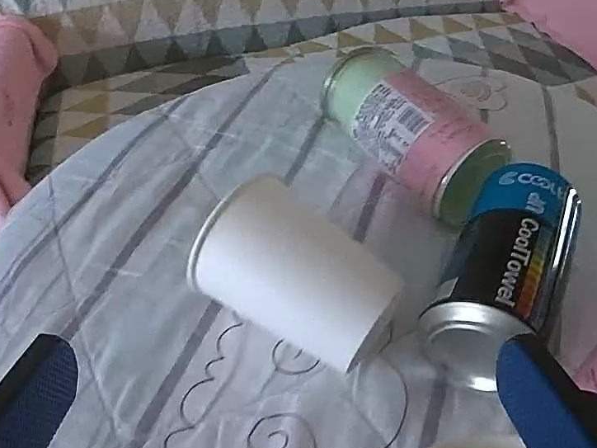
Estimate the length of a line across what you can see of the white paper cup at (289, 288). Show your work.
Actual span ≈ 5.7 cm
Opposite edges: (266, 329), (329, 222)
Span in pixels = √((329 − 266)² + (329 − 222)²) = 124 px
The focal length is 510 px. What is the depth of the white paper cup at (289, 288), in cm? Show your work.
Distance from the camera = focal length × actual span ÷ span in pixels = 510 × 5.7 ÷ 124 = 23.4 cm
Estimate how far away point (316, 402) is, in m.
0.224
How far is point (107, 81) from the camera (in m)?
1.188
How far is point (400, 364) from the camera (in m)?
0.237
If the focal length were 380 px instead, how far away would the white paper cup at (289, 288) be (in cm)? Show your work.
Distance from the camera = focal length × actual span ÷ span in pixels = 380 × 5.7 ÷ 124 = 17.5 cm
